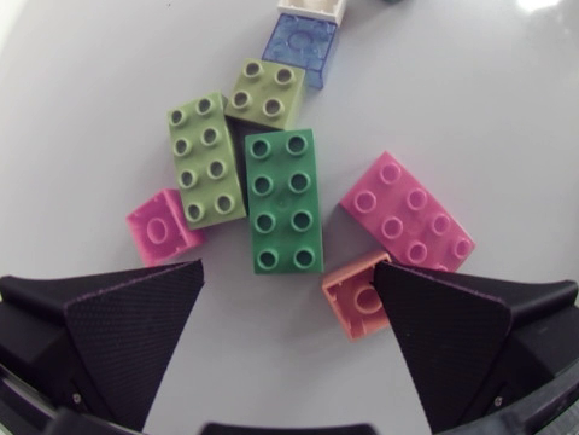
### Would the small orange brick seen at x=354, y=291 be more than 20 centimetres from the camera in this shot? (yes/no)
no

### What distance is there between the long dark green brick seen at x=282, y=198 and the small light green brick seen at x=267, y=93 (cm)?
4.8

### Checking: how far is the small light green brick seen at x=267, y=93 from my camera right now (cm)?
11.5

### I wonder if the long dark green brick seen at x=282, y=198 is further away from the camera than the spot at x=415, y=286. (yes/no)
yes

